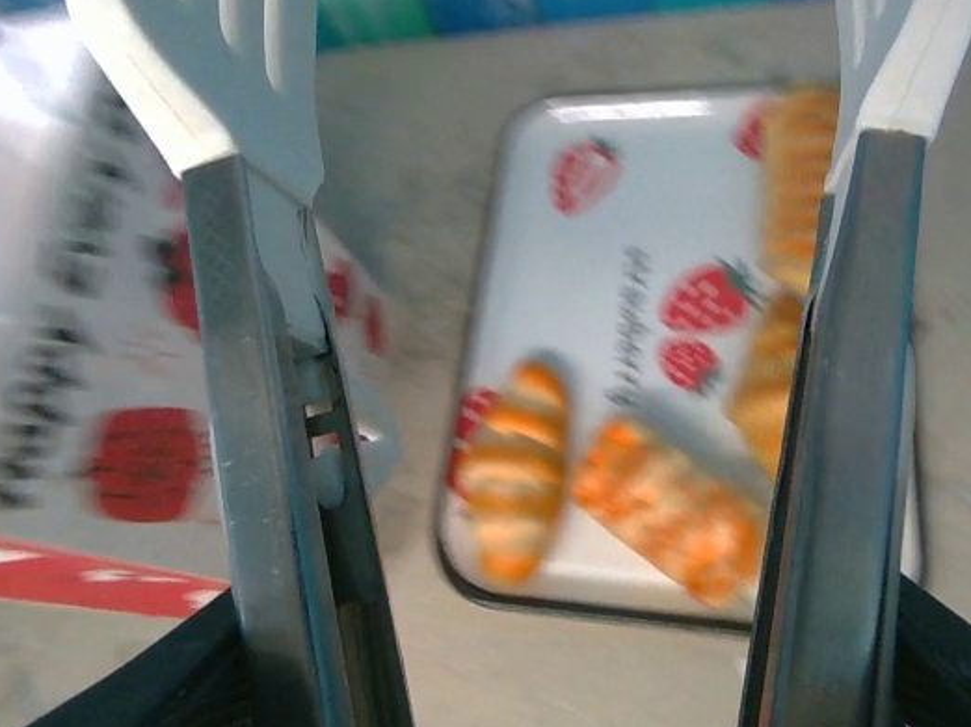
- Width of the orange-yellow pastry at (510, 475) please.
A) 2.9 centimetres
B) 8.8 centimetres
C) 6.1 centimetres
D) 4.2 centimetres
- C
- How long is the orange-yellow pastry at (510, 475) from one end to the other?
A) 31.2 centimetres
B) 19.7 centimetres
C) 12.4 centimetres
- C
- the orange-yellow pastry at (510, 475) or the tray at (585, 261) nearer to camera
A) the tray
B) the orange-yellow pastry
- B
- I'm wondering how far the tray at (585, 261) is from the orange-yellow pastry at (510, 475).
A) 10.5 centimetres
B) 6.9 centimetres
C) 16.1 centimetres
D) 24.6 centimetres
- C
